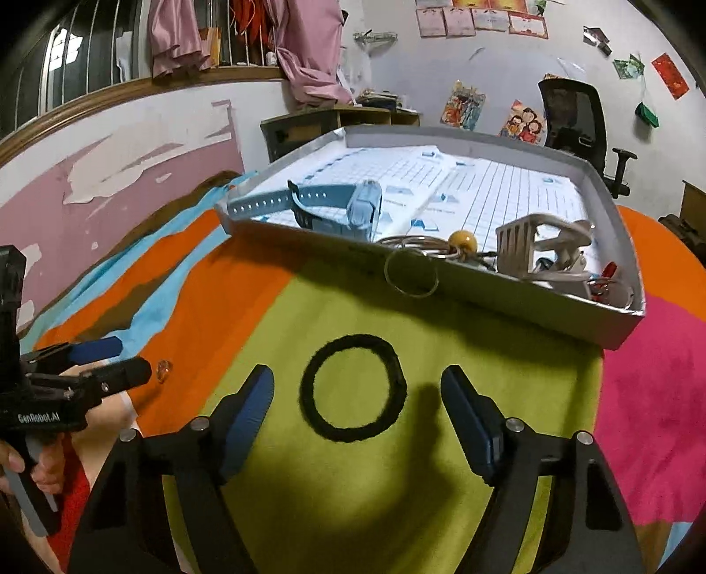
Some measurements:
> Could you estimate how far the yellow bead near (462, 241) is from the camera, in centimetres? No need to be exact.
14 cm
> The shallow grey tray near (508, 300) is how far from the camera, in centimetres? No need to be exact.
12 cm
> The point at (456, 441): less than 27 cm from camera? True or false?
true
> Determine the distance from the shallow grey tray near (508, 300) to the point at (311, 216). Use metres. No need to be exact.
0.13 m
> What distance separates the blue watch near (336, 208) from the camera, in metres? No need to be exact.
0.18 m
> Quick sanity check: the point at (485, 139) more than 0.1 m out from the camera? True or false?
true
